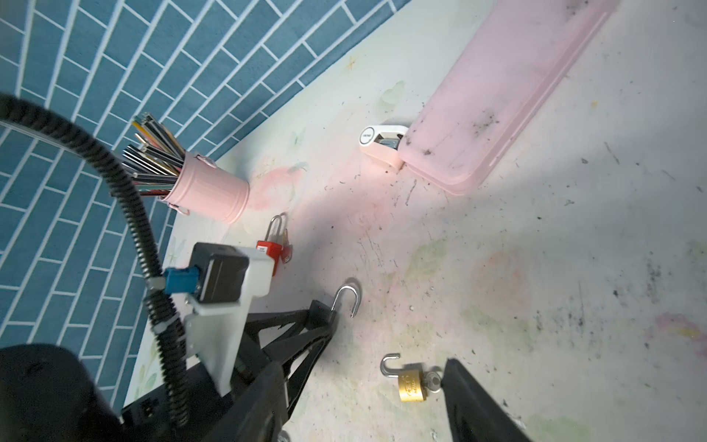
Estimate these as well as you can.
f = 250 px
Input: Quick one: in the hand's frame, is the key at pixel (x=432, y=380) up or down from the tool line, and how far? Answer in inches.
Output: 4.0 inches down
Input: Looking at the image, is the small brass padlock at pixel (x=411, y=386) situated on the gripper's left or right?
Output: right
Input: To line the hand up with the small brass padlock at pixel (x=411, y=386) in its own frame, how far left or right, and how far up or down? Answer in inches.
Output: 1.7 inches to the right, 4.2 inches down
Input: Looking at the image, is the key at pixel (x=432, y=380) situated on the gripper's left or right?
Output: right
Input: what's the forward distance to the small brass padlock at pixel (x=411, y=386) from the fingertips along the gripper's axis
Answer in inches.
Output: around 2.6 inches
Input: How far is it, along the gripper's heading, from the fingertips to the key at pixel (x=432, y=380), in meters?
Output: around 0.065 meters
